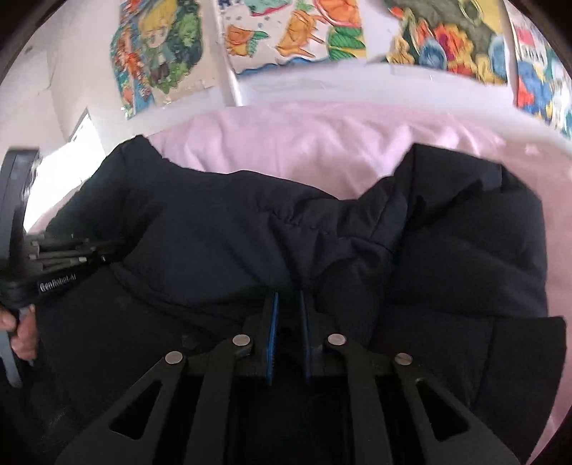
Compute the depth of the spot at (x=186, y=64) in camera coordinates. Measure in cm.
35.5 cm.

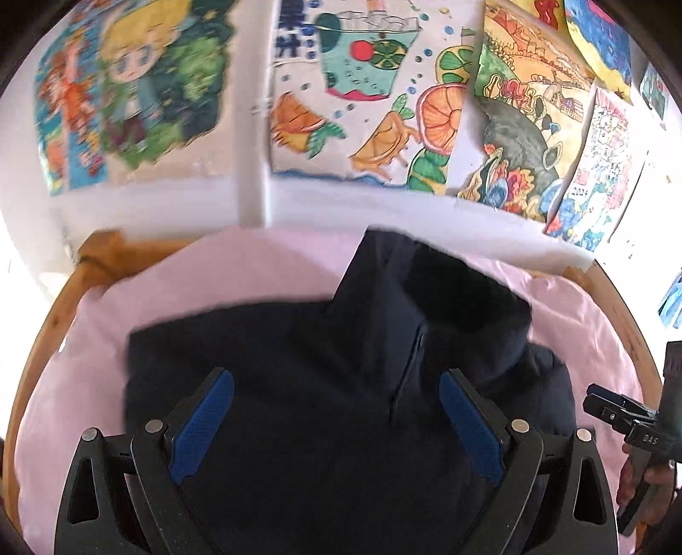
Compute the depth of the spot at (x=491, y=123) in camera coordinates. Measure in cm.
27.9 cm.

